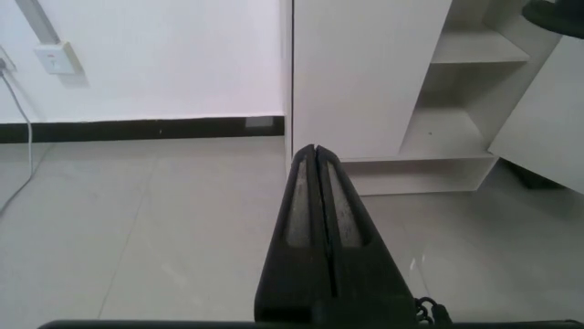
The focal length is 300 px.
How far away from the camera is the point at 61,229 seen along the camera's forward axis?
635 mm

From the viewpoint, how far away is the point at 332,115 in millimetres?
546

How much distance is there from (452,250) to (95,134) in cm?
93.0

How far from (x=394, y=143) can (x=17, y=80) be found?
2.905 ft

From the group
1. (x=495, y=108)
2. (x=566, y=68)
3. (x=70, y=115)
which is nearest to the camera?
(x=566, y=68)

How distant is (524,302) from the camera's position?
1.754 ft

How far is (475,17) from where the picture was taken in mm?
651

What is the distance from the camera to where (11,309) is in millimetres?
528

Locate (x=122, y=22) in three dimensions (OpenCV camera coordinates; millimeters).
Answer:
(-364, -313, 634)

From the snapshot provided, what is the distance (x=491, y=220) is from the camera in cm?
66.4

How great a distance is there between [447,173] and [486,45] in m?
0.301

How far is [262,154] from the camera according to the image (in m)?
0.791

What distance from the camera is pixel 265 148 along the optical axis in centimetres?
80.6

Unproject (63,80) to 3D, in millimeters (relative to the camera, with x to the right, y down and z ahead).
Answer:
(-550, -209, 708)

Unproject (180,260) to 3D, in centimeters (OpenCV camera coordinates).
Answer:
(-22.2, 18.5, 59.1)

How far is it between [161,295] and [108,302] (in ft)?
0.317

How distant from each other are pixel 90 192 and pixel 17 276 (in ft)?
0.689

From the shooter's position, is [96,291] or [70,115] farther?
[70,115]

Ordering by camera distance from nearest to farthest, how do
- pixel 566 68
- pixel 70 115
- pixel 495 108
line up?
pixel 566 68 < pixel 495 108 < pixel 70 115

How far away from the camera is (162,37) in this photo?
25.96 inches

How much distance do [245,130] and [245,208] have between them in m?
0.252
